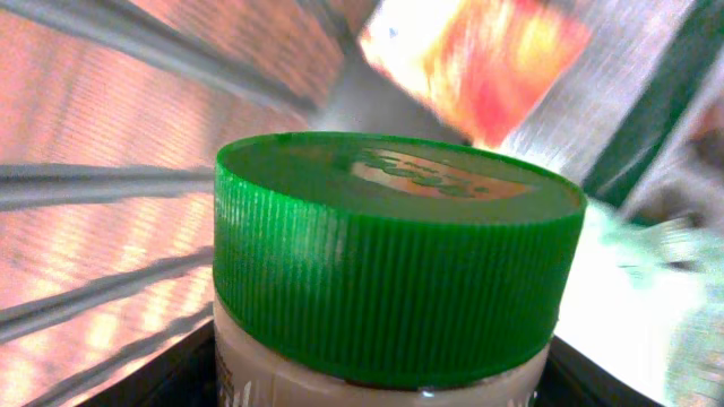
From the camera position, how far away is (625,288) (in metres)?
0.15

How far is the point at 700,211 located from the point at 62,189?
0.22 meters

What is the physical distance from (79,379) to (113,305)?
2.7cm

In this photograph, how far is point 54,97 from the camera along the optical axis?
0.07m

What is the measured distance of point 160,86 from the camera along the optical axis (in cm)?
8.7

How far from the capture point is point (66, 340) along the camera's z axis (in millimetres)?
102

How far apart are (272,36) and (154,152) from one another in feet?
0.17

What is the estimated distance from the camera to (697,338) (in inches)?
5.52

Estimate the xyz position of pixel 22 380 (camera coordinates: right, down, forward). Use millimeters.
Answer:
(-89, 46, 94)

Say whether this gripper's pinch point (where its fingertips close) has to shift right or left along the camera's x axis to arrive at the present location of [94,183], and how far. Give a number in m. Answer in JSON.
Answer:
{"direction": "left", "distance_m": 0.062}

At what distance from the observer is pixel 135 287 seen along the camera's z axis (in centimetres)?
11.8

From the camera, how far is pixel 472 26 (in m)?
0.14

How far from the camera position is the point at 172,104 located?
9.3 cm

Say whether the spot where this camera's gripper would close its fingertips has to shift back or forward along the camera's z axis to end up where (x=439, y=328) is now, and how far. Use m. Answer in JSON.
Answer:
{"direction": "back", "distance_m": 0.044}

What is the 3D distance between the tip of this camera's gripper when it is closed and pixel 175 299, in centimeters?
8.9

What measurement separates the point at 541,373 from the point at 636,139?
131 millimetres

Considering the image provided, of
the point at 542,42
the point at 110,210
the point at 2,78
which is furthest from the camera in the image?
the point at 542,42

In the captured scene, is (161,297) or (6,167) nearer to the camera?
(6,167)

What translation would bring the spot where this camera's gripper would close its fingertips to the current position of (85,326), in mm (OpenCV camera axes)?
(-80, 2, 10)

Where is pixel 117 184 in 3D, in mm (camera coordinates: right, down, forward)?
(-62, -5, 90)

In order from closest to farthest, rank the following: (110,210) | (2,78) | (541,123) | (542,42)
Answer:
1. (2,78)
2. (110,210)
3. (542,42)
4. (541,123)

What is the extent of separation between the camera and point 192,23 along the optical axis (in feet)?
0.28

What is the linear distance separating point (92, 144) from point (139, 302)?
0.07 m

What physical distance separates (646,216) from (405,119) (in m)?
0.11

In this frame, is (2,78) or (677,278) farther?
(677,278)

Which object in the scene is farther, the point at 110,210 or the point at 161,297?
the point at 161,297

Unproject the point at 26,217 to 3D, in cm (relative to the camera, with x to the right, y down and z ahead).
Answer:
(-6.9, 0.3, 7.4)
